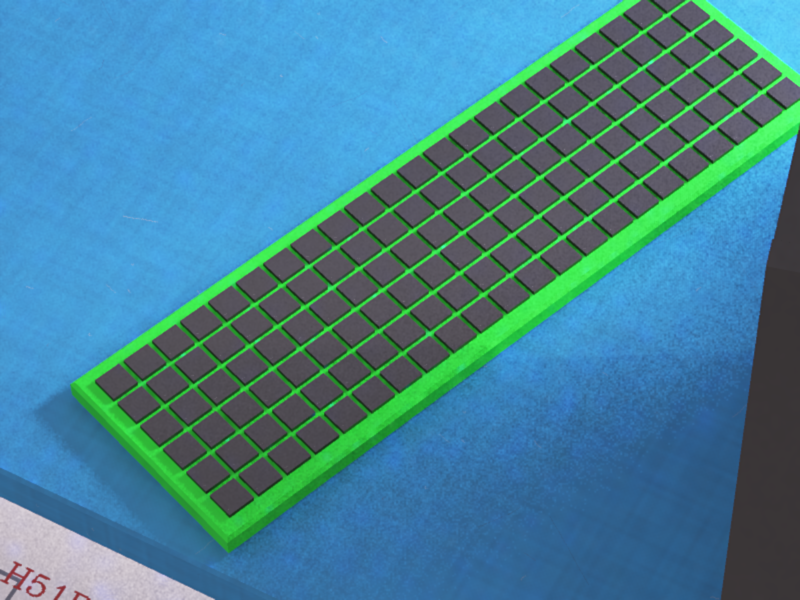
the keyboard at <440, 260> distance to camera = 1.64 meters
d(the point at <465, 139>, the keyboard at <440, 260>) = 0.08 meters
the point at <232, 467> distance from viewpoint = 1.57 meters
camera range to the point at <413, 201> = 1.66 meters
